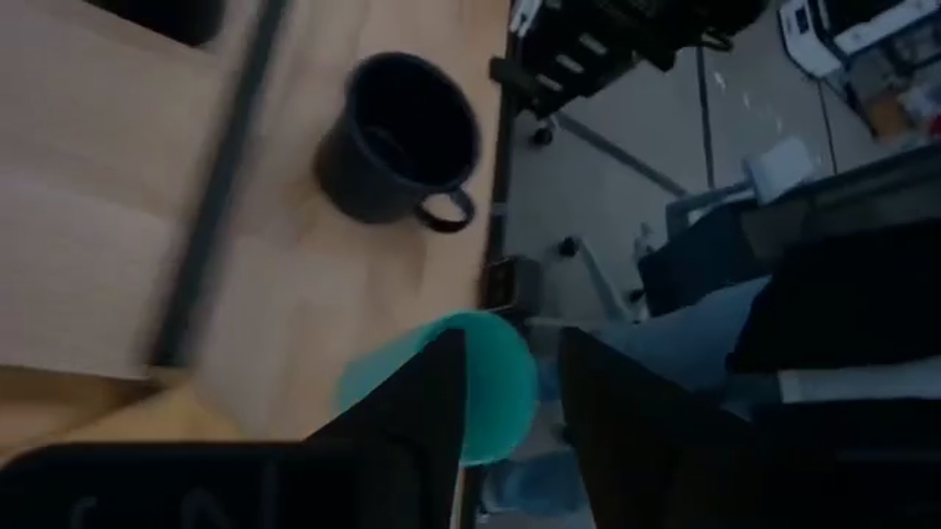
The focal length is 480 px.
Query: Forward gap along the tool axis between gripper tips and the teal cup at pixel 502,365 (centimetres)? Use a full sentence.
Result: The fingertips would come level with the teal cup at pixel 502,365 after a forward move of 15.4 cm.
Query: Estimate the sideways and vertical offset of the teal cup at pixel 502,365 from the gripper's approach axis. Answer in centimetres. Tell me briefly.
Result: You'd move 0.7 cm to the right and 9.7 cm down.
